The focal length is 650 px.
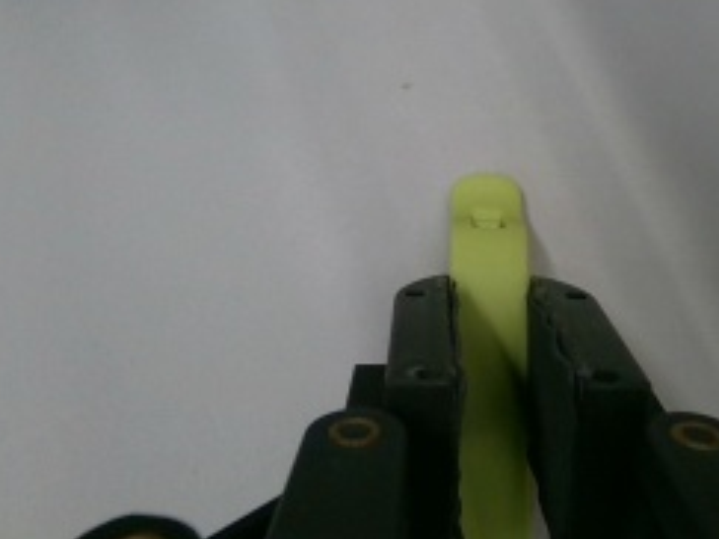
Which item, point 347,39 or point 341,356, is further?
point 347,39

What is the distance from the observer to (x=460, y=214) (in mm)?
113

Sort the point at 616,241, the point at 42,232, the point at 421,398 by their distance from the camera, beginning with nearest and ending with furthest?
the point at 421,398 → the point at 616,241 → the point at 42,232

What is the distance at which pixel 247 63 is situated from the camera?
140 millimetres

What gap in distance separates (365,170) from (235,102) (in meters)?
0.032

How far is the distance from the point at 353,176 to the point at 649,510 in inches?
3.27

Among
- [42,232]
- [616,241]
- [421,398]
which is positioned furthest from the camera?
[42,232]

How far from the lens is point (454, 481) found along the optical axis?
7.2 cm

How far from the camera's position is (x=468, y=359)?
89mm

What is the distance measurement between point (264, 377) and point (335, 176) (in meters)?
0.041

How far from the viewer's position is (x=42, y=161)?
0.141 m

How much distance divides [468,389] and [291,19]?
0.093 metres

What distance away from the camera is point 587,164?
120 millimetres

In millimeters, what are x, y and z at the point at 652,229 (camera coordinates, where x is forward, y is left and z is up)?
(114, -54, 7)

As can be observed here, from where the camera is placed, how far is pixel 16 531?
11.8 centimetres

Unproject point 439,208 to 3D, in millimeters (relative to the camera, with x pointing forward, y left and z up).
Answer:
(122, -15, 11)

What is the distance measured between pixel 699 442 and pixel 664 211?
6.3 centimetres

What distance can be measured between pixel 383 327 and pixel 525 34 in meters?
0.068

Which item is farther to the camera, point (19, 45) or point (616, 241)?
point (19, 45)

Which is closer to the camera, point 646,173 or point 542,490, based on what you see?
point 542,490

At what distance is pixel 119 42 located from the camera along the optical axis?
0.482 feet

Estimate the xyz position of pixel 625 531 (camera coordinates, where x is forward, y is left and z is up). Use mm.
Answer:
(69, -30, -30)

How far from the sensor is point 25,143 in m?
0.143
